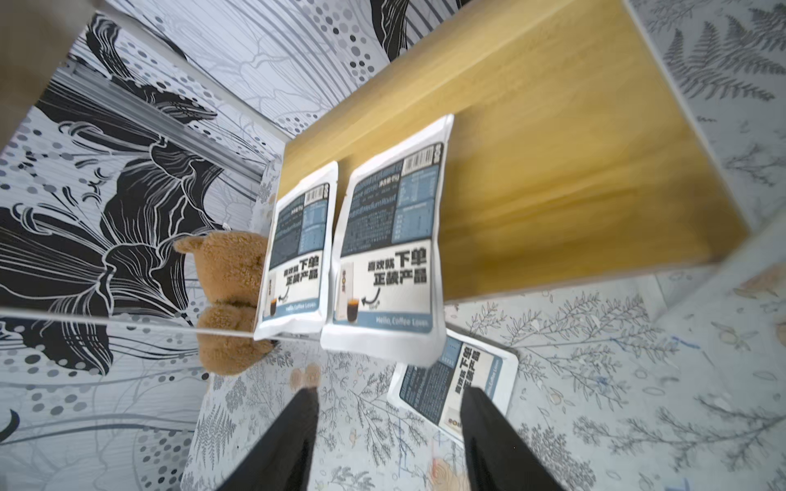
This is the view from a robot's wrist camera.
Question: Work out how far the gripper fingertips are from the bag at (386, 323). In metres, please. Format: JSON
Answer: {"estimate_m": 0.048}

